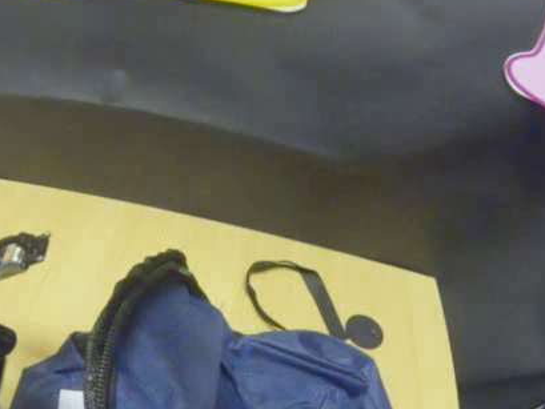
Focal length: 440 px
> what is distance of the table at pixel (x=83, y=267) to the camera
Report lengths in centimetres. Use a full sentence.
The table at pixel (x=83, y=267) sits 53.3 cm from the camera.
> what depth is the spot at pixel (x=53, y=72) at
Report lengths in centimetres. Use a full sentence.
From the lens, the spot at pixel (x=53, y=72) is about 51.3 cm away.
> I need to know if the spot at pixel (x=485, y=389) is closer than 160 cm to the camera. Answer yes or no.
Yes.
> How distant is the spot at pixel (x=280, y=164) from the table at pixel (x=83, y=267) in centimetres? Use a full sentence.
In the real scene, the table at pixel (x=83, y=267) and the spot at pixel (x=280, y=164) are separated by 29.8 cm, point to point.
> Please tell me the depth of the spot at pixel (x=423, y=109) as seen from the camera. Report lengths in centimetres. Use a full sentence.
The spot at pixel (x=423, y=109) sits 48.3 cm from the camera.
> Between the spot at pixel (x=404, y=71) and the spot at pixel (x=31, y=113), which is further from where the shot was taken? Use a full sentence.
Comparing how far the spot at pixel (x=31, y=113) and the spot at pixel (x=404, y=71) are from the camera, the farther is the spot at pixel (x=31, y=113).
